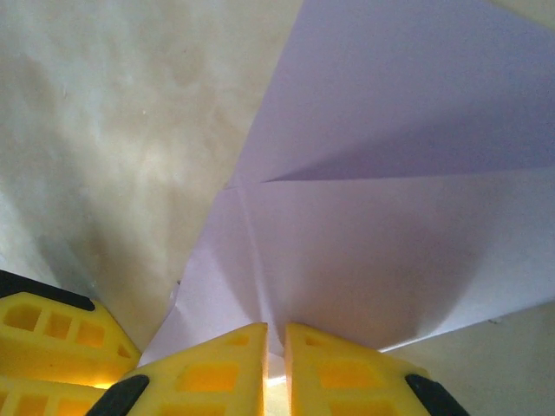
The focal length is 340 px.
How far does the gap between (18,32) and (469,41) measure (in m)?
0.152

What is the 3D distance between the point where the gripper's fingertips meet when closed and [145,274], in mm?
58

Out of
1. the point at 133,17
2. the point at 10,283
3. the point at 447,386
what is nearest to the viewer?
the point at 447,386

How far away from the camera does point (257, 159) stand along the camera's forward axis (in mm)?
85

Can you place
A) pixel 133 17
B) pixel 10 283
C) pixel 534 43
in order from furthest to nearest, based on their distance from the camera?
pixel 10 283 → pixel 133 17 → pixel 534 43

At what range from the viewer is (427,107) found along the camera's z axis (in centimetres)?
6.2

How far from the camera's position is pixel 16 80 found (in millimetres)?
136

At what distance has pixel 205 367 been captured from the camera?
0.070 m

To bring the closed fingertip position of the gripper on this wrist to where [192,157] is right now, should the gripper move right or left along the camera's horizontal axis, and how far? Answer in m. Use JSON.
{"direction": "left", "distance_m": 0.025}

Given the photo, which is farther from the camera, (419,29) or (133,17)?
(133,17)

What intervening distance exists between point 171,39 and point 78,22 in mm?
42

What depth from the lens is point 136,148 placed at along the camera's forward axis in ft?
0.354

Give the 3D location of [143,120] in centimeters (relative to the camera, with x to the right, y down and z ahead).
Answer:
(-4.1, -2.8, 10.3)

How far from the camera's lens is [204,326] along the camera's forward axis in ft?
0.360

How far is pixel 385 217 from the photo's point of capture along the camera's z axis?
7.1 cm

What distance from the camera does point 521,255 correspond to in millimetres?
60

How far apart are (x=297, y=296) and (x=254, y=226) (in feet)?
0.069

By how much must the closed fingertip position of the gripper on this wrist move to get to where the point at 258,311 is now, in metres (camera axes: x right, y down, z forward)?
(-0.006, -0.007, 0.002)

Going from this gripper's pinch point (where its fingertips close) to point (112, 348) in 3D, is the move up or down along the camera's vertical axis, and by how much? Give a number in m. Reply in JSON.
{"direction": "down", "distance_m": 0.019}

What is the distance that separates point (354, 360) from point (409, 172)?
0.132 feet

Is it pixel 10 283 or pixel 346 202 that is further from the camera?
pixel 10 283

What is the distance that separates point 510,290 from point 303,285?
4.3 centimetres

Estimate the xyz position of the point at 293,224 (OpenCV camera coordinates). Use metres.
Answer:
(0.004, 0.003, 0.083)

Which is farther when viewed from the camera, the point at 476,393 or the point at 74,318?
the point at 74,318

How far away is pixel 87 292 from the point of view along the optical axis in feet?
0.489

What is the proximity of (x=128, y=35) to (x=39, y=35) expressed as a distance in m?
0.049

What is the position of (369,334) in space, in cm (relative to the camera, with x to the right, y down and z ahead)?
(2.2, 2.9, 7.9)
